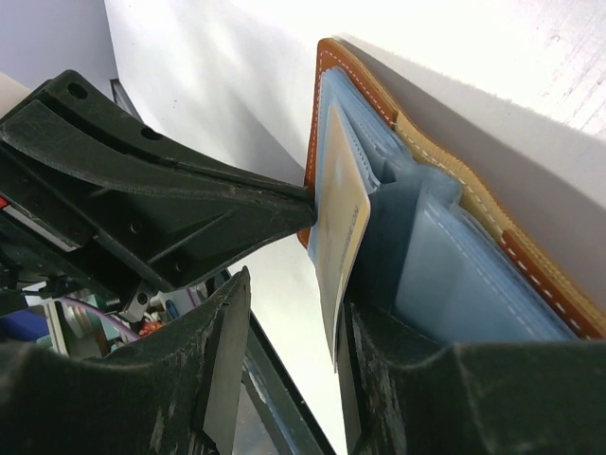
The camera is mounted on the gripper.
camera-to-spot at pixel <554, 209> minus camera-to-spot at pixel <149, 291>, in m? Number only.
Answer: -0.092
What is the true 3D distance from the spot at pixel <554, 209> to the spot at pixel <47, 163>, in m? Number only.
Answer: 0.160
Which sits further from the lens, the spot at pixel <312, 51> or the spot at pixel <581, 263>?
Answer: spot at pixel <312, 51>
